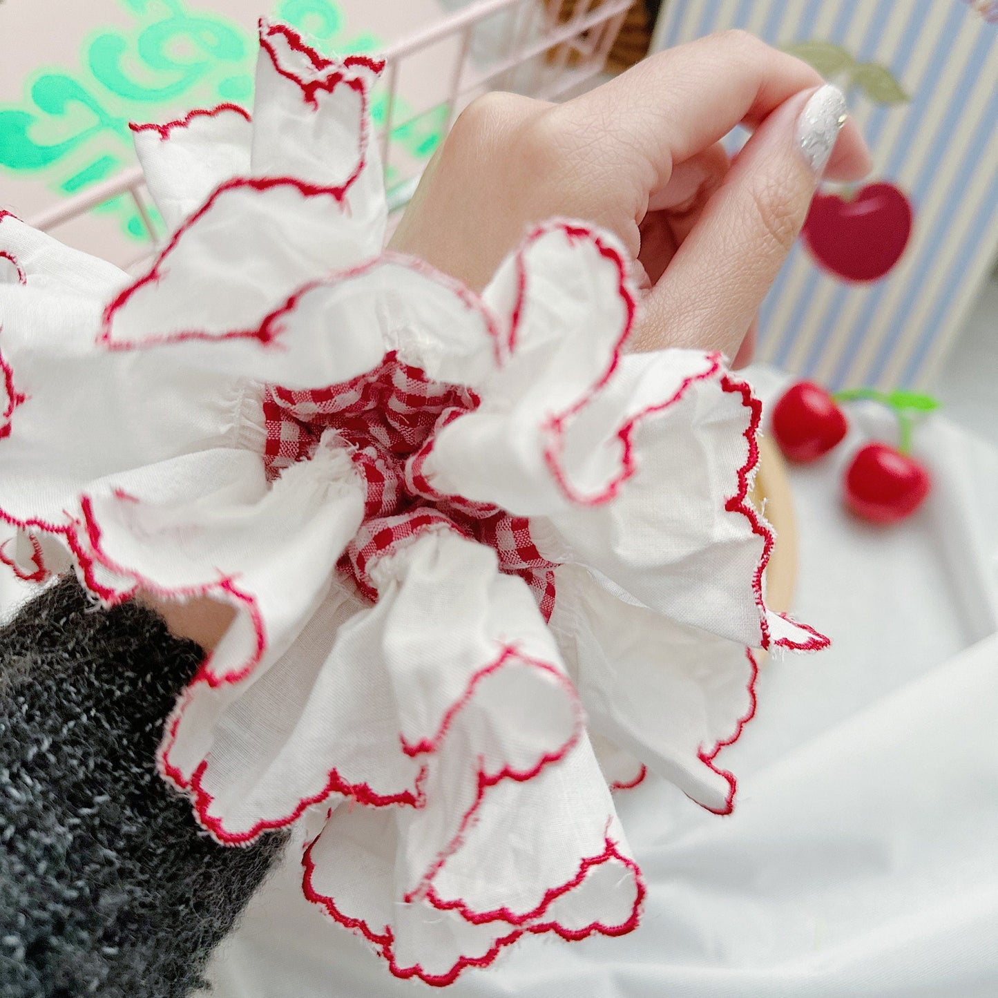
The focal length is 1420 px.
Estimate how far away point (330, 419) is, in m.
0.176
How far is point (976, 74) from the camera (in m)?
0.340
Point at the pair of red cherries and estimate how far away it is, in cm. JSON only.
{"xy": [872, 463], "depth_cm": 34.1}
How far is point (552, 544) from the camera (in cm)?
17.5
